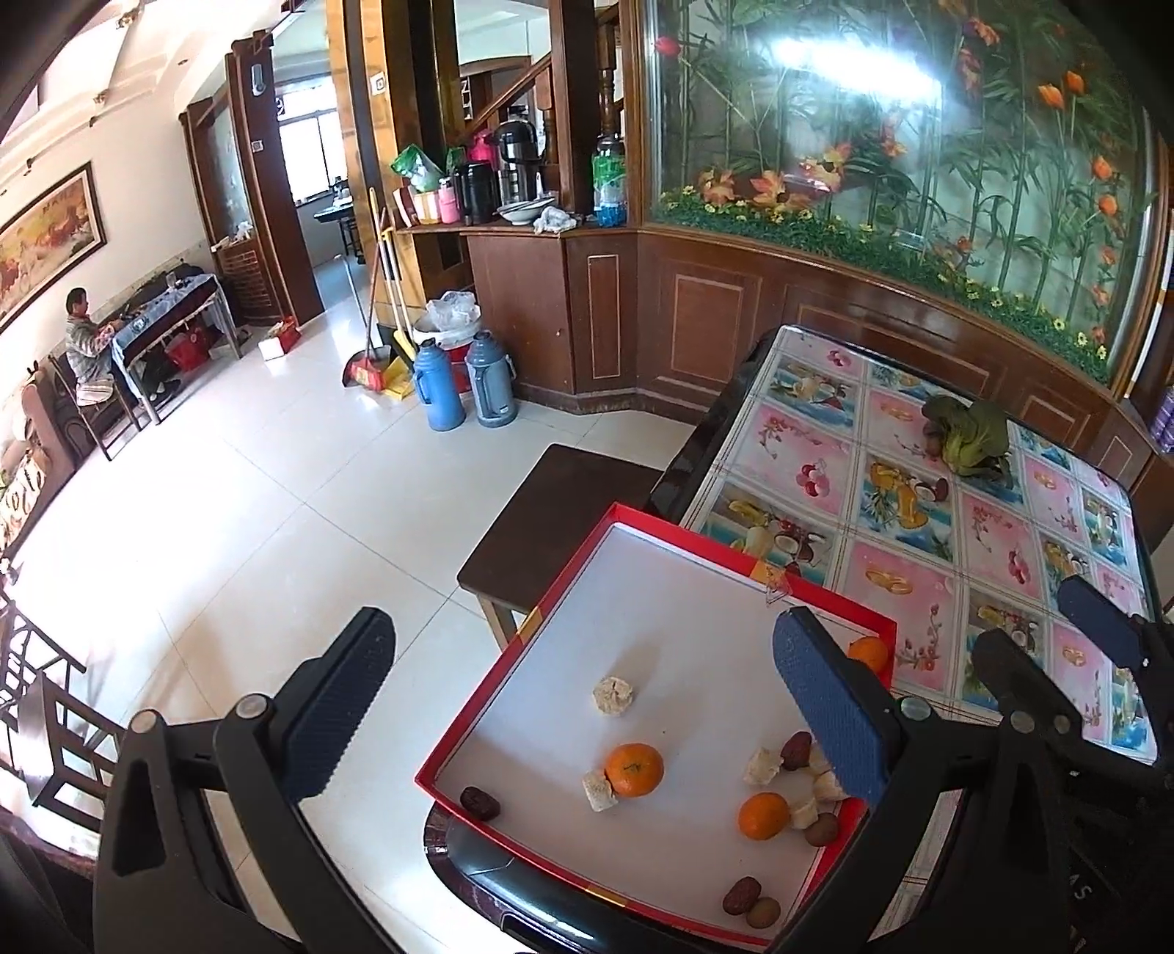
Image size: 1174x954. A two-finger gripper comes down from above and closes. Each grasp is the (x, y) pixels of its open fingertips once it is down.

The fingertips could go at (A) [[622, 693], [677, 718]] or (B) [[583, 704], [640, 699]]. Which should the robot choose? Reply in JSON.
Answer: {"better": "B", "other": "finger_hits_object"}

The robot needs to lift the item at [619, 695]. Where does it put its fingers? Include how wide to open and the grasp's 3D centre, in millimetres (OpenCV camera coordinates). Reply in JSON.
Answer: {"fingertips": [[577, 693], [644, 707]], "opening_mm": 46, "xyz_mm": [19, 144, 277]}

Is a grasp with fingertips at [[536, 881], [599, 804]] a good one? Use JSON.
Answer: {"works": false, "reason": "finger_hits_object"}

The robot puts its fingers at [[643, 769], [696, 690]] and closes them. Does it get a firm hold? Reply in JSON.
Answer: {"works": false, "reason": "finger_hits_object"}

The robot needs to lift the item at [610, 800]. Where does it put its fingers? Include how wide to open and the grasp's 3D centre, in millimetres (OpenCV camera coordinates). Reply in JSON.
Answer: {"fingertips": [[606, 737], [638, 815]], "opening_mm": 57, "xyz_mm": [24, 181, 238]}

